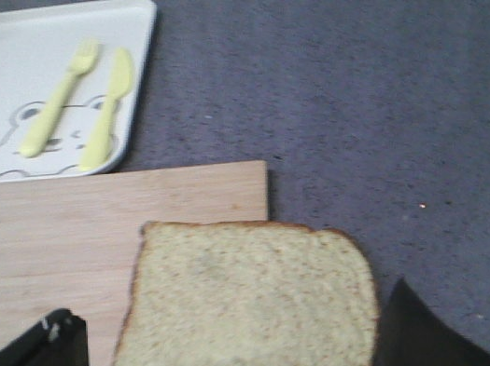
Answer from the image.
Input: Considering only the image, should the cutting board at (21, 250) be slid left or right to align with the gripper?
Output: Right.
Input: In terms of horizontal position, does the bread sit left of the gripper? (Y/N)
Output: N.
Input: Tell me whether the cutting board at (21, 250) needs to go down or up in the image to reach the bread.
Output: Down.
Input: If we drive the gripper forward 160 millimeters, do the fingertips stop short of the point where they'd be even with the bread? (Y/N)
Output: N.
